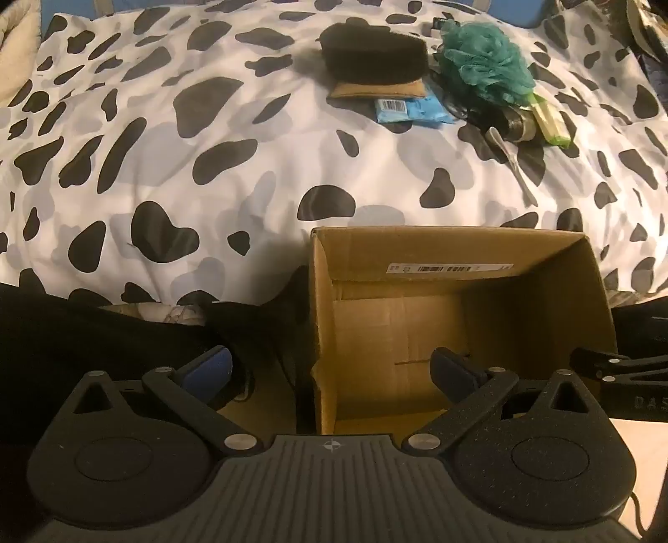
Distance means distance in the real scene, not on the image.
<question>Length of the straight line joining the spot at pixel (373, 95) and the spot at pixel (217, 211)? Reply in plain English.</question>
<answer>~7.5 inches</answer>
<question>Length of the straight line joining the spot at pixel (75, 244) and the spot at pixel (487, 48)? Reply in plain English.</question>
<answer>~19.0 inches</answer>
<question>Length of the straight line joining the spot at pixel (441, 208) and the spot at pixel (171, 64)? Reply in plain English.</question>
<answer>~16.1 inches</answer>
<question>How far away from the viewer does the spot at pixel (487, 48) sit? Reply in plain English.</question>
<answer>9.0 inches from the camera.</answer>
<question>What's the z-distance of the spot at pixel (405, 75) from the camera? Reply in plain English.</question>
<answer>Maybe 10.1 inches.</answer>
